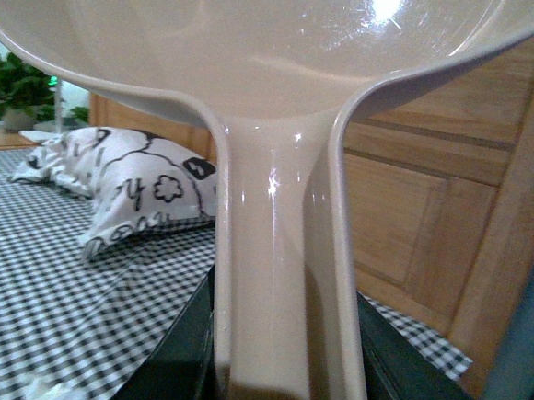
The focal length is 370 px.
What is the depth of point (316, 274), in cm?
8.1
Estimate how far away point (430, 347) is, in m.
0.588
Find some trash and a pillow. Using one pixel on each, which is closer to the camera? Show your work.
Trash: at (49, 395), depth ≈ 40.3 cm
Pillow: at (129, 186), depth ≈ 68.9 cm
Compare the depths: 40.3 < 68.9
Closer: trash
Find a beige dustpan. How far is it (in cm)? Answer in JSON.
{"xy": [249, 44], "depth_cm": 16.6}
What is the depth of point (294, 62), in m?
0.160
